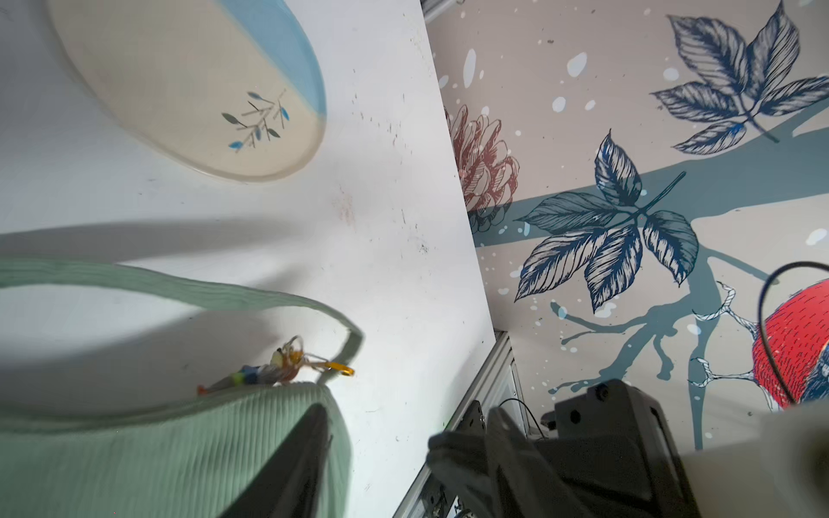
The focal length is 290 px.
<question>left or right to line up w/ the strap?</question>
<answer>Left</answer>
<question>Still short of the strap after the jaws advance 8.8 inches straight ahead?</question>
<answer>No</answer>
